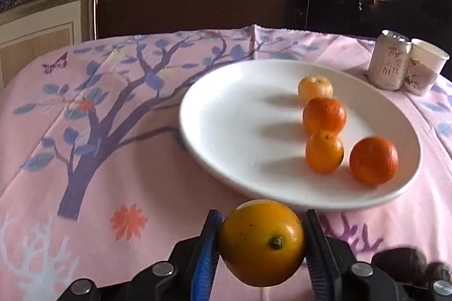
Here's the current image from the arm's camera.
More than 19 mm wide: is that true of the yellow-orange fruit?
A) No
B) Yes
B
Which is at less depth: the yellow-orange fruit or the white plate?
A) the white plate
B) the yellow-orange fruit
B
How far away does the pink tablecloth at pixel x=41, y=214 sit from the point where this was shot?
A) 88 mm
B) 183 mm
B
